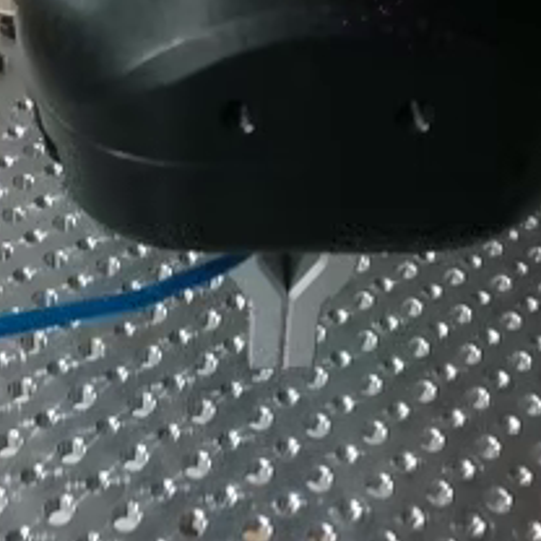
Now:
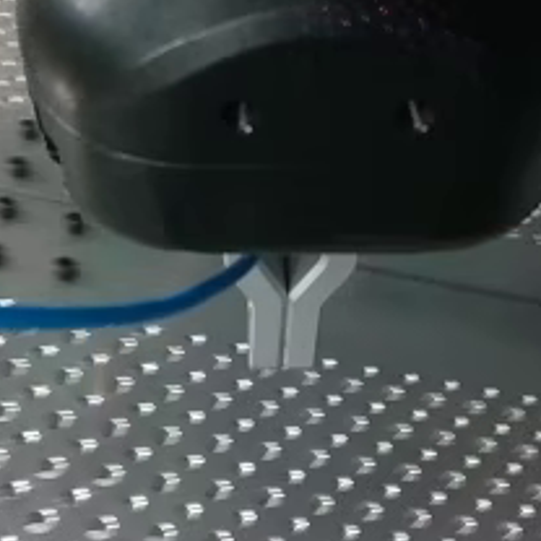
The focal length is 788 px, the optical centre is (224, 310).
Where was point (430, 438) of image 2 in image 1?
out of view
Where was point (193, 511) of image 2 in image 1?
out of view
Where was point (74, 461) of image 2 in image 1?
out of view
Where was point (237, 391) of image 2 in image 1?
out of view
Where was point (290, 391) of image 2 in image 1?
out of view
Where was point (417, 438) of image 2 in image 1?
out of view
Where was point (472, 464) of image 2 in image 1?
out of view
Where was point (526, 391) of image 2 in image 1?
out of view
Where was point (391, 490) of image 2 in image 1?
out of view
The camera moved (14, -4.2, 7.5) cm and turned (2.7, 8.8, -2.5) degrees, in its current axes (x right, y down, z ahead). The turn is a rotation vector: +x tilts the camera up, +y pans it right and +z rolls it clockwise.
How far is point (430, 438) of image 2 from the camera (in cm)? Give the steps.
Match in image 1: out of view, so can't triangulate
Depth by eye ≈ 33.2 cm
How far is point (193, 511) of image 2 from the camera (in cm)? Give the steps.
Match in image 1: out of view, so can't triangulate
Depth by eye ≈ 27.5 cm
